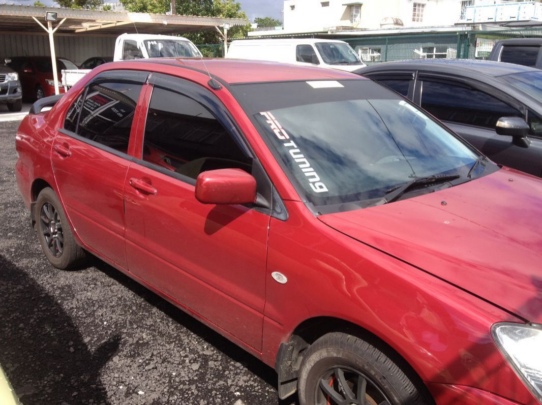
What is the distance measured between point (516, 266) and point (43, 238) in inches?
148

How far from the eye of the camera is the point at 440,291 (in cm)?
188

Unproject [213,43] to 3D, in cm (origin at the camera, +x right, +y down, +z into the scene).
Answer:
(-338, -932, 3083)

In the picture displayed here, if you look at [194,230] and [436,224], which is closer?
[436,224]

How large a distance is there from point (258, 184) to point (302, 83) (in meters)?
0.88

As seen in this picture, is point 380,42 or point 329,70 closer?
point 329,70

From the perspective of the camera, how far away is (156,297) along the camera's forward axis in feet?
13.0

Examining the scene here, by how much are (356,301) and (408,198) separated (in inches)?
28.5

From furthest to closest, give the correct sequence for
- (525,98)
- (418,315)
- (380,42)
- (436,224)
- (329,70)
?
(380,42) → (525,98) → (329,70) → (436,224) → (418,315)

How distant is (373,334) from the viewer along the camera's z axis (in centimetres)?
205

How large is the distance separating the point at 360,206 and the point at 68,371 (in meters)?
1.95

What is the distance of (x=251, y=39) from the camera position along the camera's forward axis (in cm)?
1702

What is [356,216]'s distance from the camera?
2322 mm

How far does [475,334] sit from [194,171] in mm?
1676

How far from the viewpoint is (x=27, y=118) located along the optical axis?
15.2ft

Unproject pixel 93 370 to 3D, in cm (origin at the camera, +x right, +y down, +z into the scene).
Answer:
(-103, 97, 305)

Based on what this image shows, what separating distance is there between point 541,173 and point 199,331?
2.99m

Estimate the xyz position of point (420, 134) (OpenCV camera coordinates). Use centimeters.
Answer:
(90, -41, 318)

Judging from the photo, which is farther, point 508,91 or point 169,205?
point 508,91

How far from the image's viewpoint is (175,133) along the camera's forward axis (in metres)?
3.01

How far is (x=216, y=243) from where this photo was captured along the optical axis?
8.66ft

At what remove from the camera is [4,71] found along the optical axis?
51.0ft

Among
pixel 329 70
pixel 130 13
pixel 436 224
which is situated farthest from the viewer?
pixel 130 13
